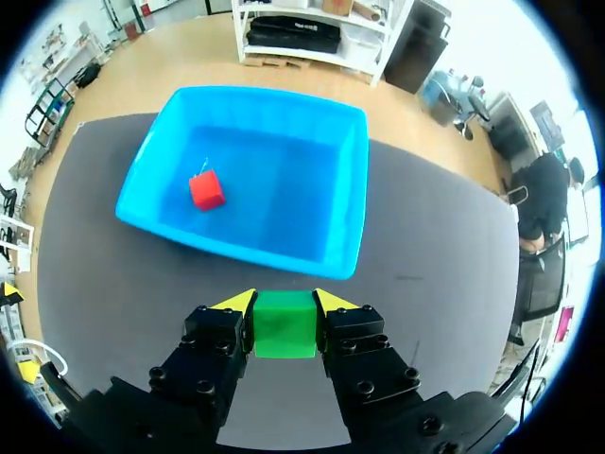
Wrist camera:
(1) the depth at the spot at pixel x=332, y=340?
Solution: From where the picture was taken, the spot at pixel x=332, y=340 is about 0.069 meters away.
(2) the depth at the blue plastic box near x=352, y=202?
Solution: From where the picture was taken, the blue plastic box near x=352, y=202 is about 0.162 meters away.
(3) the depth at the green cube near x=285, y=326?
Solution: From where the picture was taken, the green cube near x=285, y=326 is about 0.090 meters away.
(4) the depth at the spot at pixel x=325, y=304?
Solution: From where the picture was taken, the spot at pixel x=325, y=304 is about 0.093 meters away.
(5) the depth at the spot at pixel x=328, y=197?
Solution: From where the picture was taken, the spot at pixel x=328, y=197 is about 0.228 meters away.
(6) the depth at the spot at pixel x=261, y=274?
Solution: From where the picture was taken, the spot at pixel x=261, y=274 is about 0.206 meters away.
